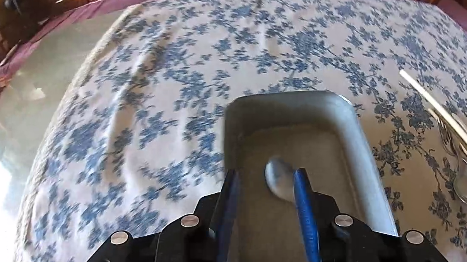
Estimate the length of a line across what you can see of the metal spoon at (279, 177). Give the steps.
Physical span ≈ 3.7 cm
Opposite edges: (279, 158), (279, 197)
Span in pixels = 197 − 158 = 39 px
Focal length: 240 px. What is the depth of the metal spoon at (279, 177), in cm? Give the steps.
Depth = focal length × physical span ÷ span in pixels = 240 × 3.7 ÷ 39 = 22.8 cm
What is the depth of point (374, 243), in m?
0.07
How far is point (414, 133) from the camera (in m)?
0.27
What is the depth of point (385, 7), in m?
0.53
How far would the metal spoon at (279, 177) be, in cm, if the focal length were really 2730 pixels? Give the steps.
Depth = focal length × physical span ÷ span in pixels = 2730 × 3.7 ÷ 39 = 259.0 cm
